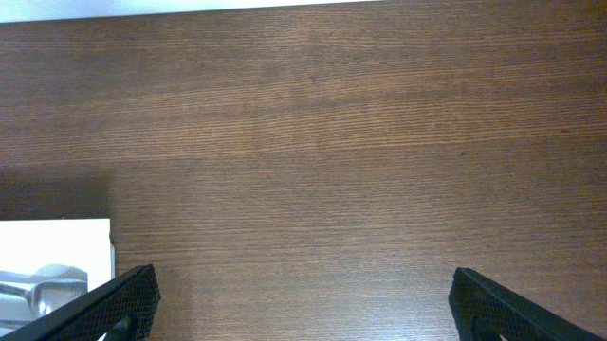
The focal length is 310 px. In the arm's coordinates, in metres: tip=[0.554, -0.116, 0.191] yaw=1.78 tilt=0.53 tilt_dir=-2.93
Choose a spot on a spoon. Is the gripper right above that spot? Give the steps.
Spoon: pixel (51, 293)
Spot straight below the gripper: (302, 226)
Offset right in the image ≈ -0.231 m
Offset up in the image ≈ -0.060 m
Image right, in the arm's axes = (cos(yaw), sin(yaw)) = (cos(1.78), sin(1.78)) = (-0.208, 0.978)
Image up, in the arm's axes = (-sin(yaw), cos(yaw)) = (-0.978, -0.208)
Move = offset right × image right + offset up × image up = -0.231 × (-0.208, 0.978) + (-0.060) × (-0.978, -0.208) = (0.107, -0.213) m
New position = tip + move = (0.554, -0.116) + (0.107, -0.213) = (0.661, -0.329) m
Length of the move = √(0.107² + (-0.213)²) = 0.238 m
Lined up (within 0.02 m)? 0.238 ≥ 0.02, so no
